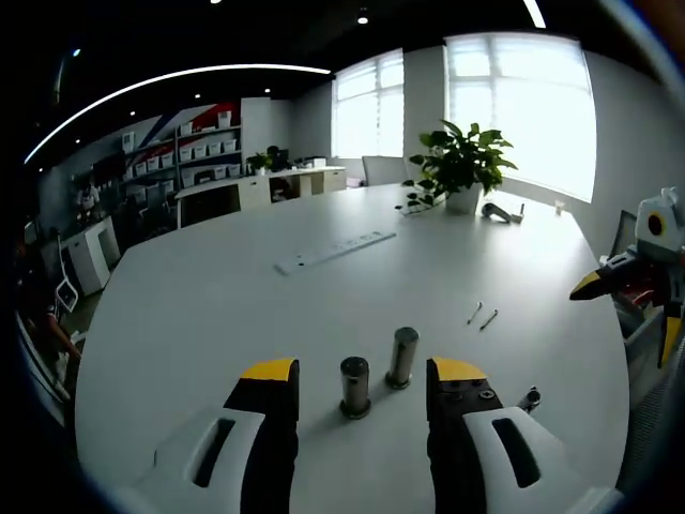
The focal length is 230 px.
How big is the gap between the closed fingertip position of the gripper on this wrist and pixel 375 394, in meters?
0.093

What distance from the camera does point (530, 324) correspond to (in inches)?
9.70

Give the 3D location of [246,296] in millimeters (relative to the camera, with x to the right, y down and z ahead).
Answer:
(-172, 53, 316)

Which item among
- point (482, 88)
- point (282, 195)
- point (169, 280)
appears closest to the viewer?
point (169, 280)

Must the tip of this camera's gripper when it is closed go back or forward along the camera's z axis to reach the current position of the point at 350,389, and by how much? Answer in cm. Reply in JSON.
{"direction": "forward", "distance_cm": 2.5}

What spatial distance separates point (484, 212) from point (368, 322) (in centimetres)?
72.4

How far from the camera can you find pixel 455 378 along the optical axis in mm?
83

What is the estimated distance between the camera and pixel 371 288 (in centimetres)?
34.3

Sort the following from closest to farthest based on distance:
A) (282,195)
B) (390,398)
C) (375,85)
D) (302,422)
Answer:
(302,422)
(390,398)
(375,85)
(282,195)

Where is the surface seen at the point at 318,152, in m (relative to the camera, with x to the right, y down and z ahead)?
(-0.823, -2.246, 4.239)

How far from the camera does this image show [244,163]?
4163 millimetres

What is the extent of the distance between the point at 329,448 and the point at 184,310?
0.292m

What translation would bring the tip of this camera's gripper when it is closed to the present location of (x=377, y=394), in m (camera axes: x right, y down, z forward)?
(0.014, 0.064, 0.067)

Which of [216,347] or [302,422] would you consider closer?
[302,422]

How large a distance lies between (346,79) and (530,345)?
450.9 centimetres

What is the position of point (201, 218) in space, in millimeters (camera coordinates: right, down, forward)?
(-3279, -894, 3861)

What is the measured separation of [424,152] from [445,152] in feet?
6.804

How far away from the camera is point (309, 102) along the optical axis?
3.979 metres

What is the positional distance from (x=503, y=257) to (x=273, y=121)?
5.565 m

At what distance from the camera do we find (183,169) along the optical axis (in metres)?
3.386

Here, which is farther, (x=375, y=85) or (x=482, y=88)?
(x=375, y=85)

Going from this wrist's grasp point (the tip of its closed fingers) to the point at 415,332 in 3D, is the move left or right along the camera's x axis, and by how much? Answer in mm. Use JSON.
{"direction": "right", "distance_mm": 42}

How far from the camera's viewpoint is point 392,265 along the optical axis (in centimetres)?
41.0

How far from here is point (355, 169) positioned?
365.9 centimetres

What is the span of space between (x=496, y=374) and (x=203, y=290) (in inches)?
17.28

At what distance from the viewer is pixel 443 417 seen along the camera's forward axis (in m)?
0.062

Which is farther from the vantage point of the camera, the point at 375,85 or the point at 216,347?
the point at 375,85
